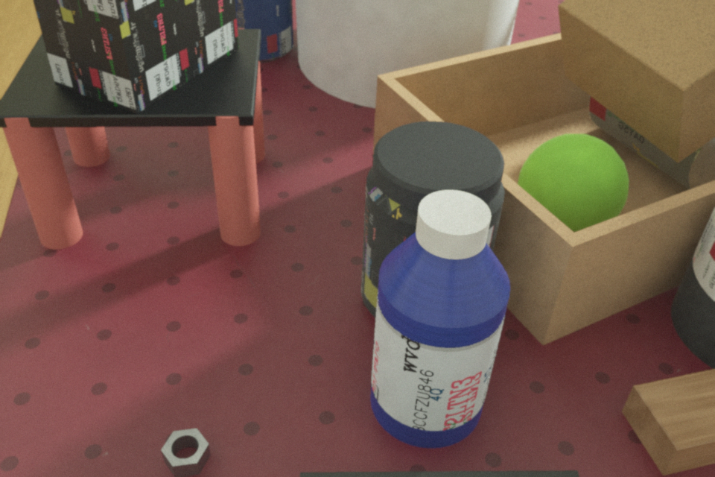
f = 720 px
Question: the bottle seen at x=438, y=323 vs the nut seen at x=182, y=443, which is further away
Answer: nut

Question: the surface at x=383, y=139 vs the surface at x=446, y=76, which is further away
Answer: surface at x=446, y=76

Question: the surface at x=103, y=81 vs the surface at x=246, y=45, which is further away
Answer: surface at x=246, y=45

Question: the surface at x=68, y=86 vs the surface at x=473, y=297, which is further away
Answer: surface at x=68, y=86

